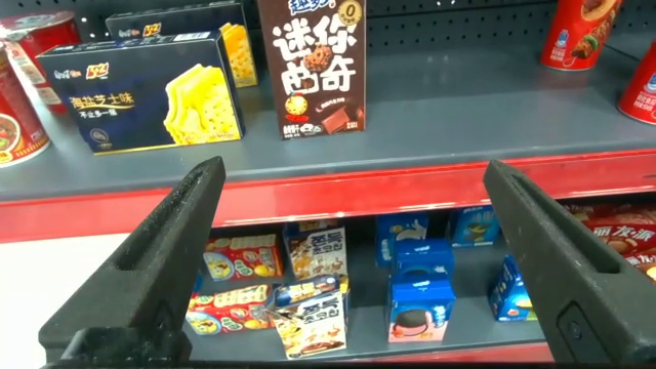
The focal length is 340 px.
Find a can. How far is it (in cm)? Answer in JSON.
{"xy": [584, 18], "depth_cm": 37.6}
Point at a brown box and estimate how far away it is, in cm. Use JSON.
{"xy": [313, 30], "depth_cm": 27.5}
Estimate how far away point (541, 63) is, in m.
0.442
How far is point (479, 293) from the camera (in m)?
0.629
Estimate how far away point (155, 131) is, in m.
0.324
